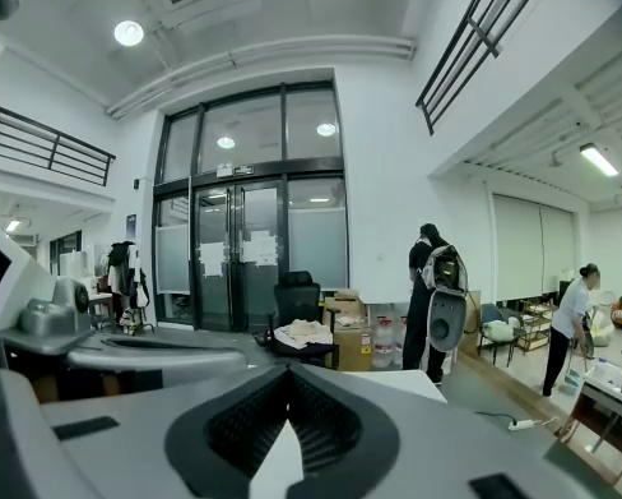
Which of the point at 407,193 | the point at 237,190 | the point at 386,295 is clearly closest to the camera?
the point at 386,295

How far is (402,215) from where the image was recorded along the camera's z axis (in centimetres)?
247.9

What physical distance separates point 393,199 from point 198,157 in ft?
10.678

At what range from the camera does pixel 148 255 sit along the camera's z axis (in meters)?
2.720

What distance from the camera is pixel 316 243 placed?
279.2 cm

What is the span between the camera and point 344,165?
2711mm

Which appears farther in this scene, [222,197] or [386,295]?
[222,197]

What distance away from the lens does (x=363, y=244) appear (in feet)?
8.184

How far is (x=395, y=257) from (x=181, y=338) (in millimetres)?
3277

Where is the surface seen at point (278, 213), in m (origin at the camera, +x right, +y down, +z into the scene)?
(-0.472, -0.530, 2.801)

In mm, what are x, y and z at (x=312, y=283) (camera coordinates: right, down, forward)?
(23, 376, 2085)

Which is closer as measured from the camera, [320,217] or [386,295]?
[386,295]

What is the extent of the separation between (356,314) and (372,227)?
1138 millimetres

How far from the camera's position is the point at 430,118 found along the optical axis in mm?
2374

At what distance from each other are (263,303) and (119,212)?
320.2 cm

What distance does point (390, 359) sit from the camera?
1863mm

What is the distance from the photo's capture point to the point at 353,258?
249.3 centimetres

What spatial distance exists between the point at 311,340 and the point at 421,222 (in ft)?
6.854

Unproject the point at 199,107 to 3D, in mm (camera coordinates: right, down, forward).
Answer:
(-2088, -2840, 3016)

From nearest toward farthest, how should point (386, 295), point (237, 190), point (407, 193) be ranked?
1. point (386, 295)
2. point (407, 193)
3. point (237, 190)

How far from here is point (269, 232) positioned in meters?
2.805

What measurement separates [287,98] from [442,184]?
285.7 centimetres

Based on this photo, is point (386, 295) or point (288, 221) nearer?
point (386, 295)
